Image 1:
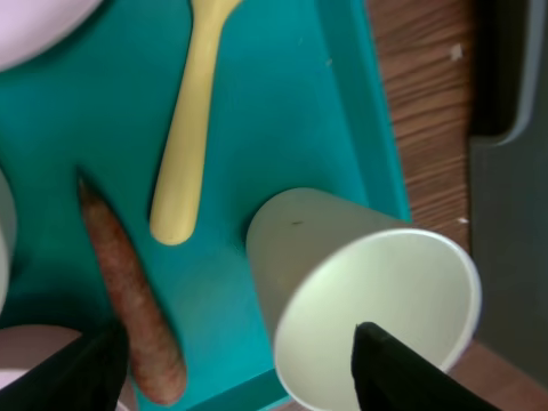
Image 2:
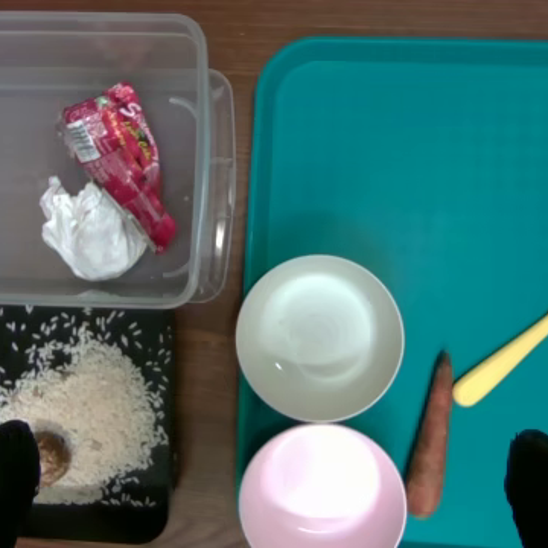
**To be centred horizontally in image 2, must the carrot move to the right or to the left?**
Left

